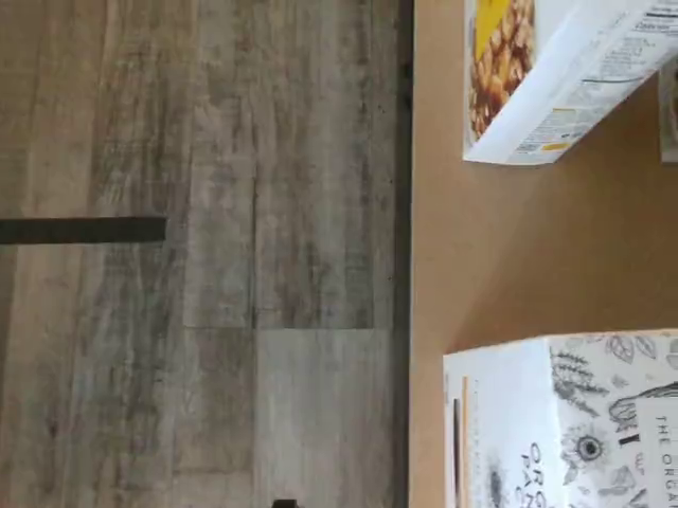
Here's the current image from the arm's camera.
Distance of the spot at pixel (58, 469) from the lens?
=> The spot at pixel (58, 469) sits 42.9 centimeters from the camera.
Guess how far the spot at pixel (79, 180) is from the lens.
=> The spot at pixel (79, 180) lies at roughly 46.7 centimeters from the camera.
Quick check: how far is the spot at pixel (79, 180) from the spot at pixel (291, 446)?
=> In the real scene, the spot at pixel (79, 180) and the spot at pixel (291, 446) are separated by 24.5 centimeters, point to point.
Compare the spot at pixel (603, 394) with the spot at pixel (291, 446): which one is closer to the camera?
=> Depth-wise, of the spot at pixel (603, 394) and the spot at pixel (291, 446), the nearer is the spot at pixel (603, 394).
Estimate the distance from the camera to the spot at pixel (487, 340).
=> Measured from the camera, the spot at pixel (487, 340) is 38.8 centimeters away.
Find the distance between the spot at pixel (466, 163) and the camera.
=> The spot at pixel (466, 163) sits 40.7 centimeters from the camera.
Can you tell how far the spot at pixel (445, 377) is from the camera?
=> The depth of the spot at pixel (445, 377) is 37.5 centimeters.
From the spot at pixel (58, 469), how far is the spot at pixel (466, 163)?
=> A string stretched from the spot at pixel (58, 469) to the spot at pixel (466, 163) would measure 33.6 centimeters.
